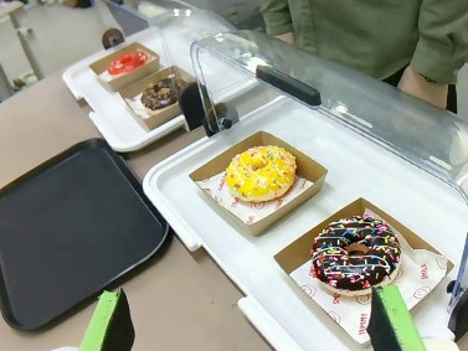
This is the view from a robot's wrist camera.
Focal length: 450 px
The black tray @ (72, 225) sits 23.9 in from the camera.
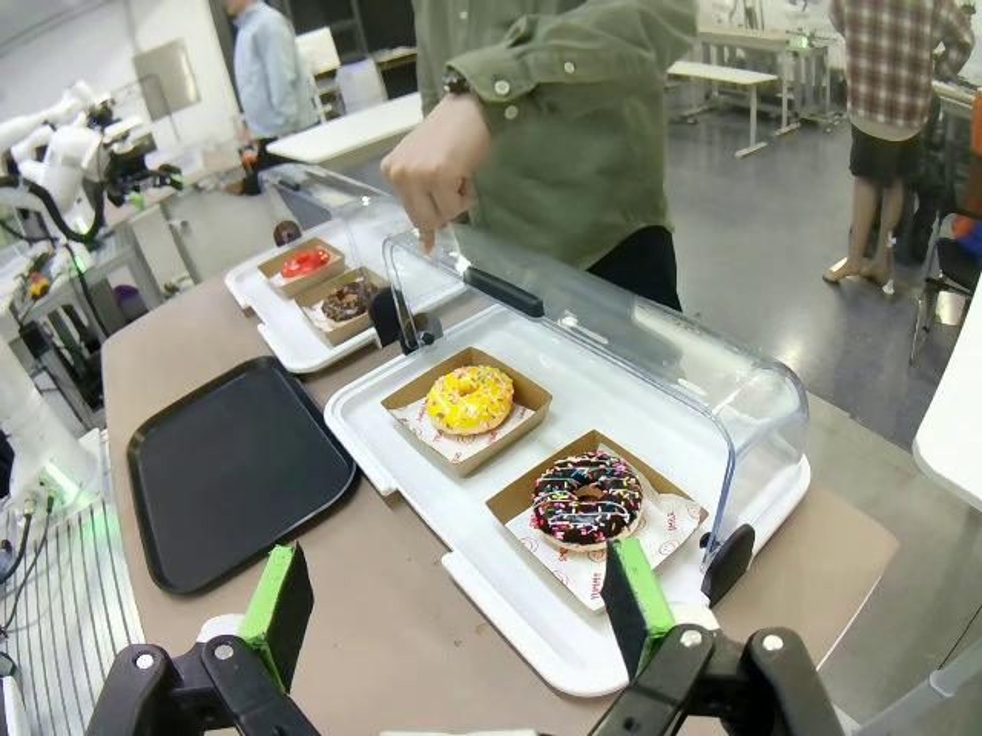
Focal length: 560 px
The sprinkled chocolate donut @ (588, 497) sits 17.5 in from the camera.
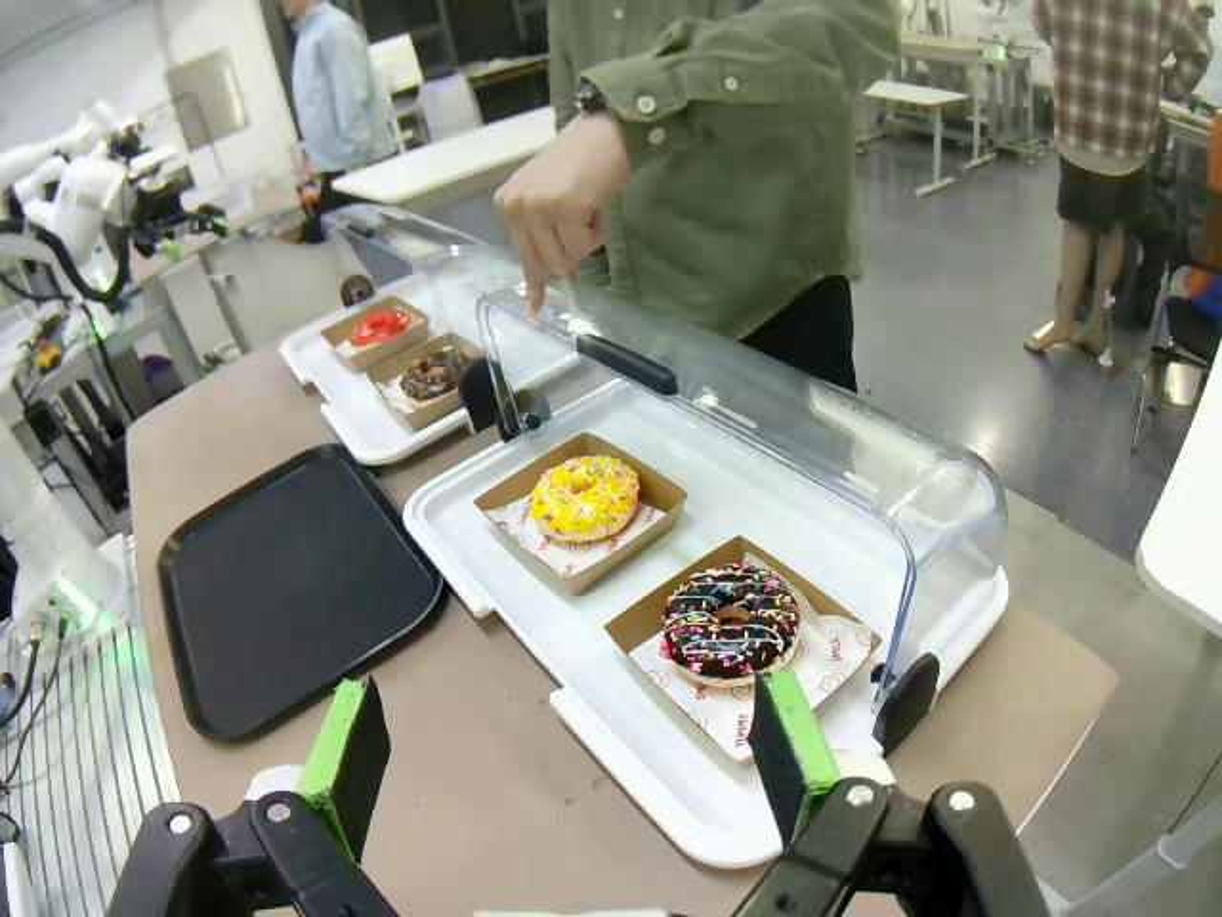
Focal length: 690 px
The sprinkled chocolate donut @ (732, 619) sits 17.5 in from the camera.
